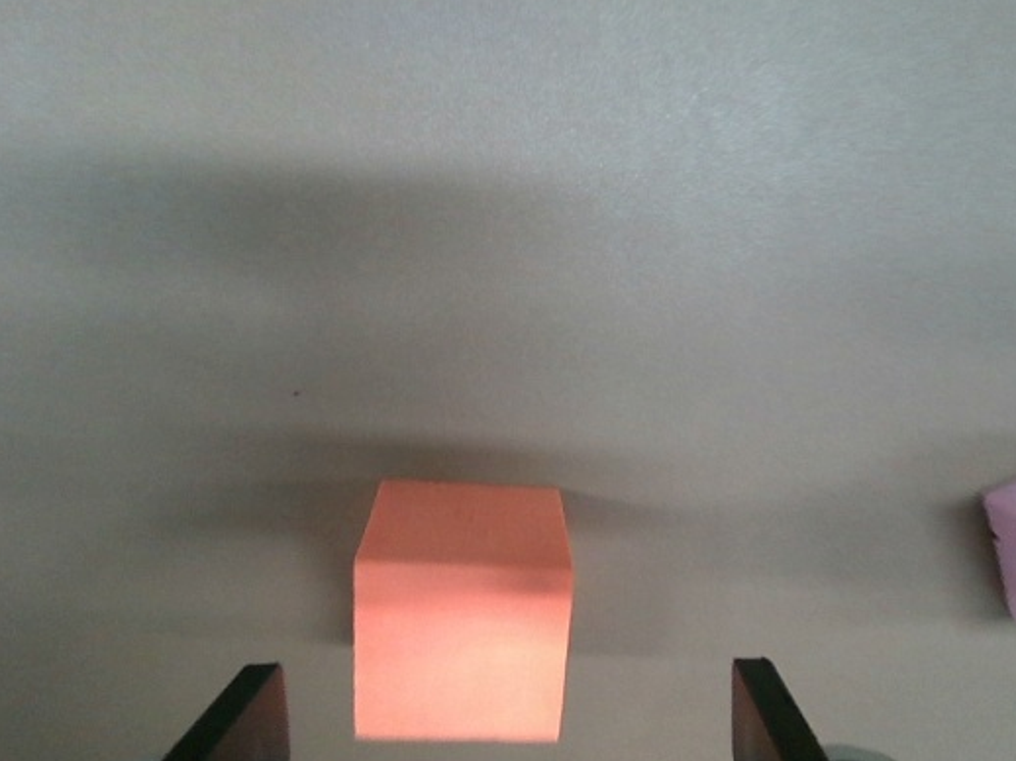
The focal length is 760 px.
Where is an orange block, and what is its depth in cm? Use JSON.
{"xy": [463, 591], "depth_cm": 21.4}
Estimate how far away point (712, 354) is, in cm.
25.7
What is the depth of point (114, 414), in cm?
25.0
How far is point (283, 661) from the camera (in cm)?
28.1
